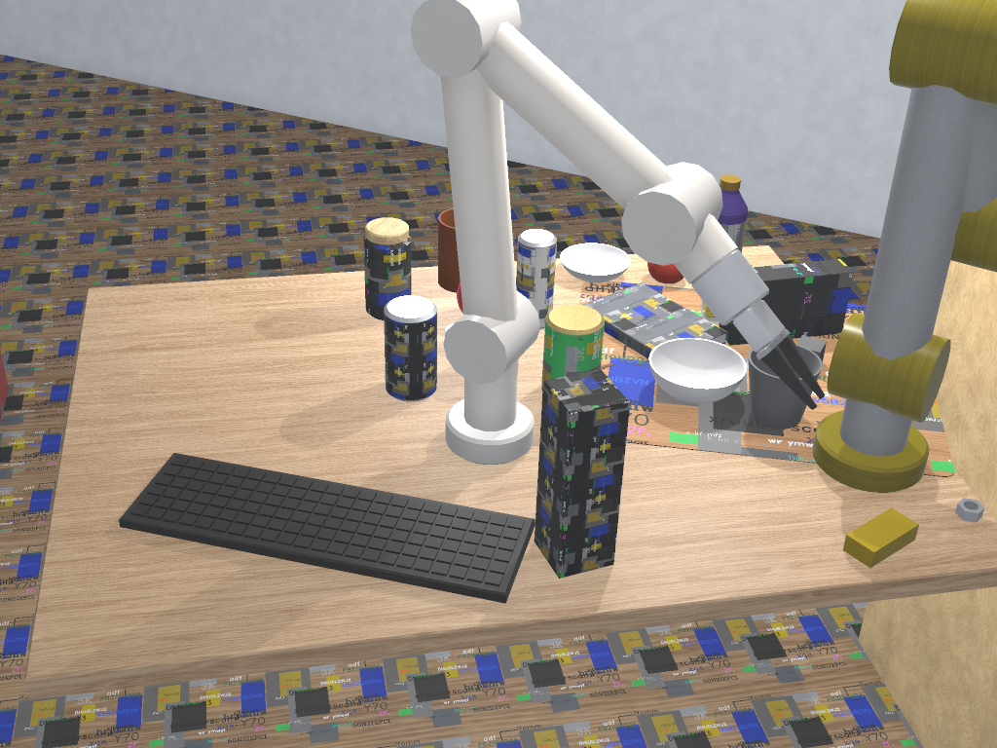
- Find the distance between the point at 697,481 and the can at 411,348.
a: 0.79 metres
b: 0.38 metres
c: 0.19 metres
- b: 0.38 metres
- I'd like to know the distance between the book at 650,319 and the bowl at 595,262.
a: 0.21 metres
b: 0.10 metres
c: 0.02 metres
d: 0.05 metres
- a: 0.21 metres
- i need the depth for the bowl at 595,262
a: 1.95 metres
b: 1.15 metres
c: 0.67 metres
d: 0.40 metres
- a: 1.95 metres
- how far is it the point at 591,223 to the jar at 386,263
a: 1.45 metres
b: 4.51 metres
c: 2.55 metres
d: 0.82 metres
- c: 2.55 metres
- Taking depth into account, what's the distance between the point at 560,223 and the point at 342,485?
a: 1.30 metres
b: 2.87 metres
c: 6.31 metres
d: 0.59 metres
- b: 2.87 metres
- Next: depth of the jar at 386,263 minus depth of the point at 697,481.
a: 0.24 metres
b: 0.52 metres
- a: 0.24 metres
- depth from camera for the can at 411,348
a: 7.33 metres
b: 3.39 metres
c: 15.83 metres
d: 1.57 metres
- d: 1.57 metres
